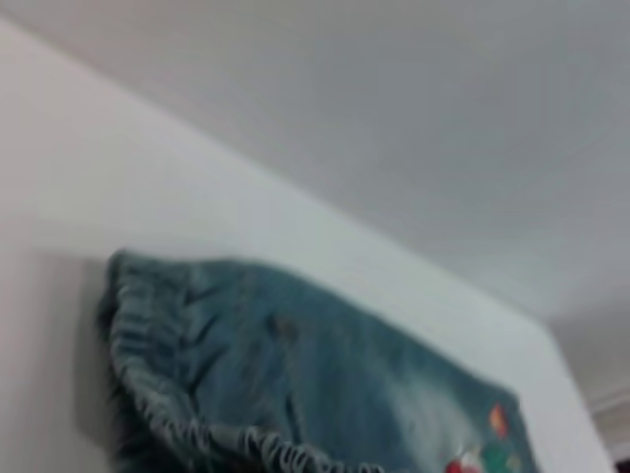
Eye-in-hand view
Query: What distance is the spot at pixel <161, 138> from the camera at? In mm, please. Answer in a sentence.
Result: Its depth is about 391 mm.
Query: What's the camera depth reading for the spot at pixel <475, 284>? In mm, please. Tell me briefly.
Result: About 741 mm.
Query: Can you measure the spot at pixel <470, 222> to the spot at pixel <475, 284>? In mm, please. Answer in a sentence.
Result: It's about 129 mm.
Query: How much distance lies between the spot at pixel <576, 285> and the spot at pixel <66, 47>, point to point? In mm, please. Tell me briefly.
Result: About 723 mm.
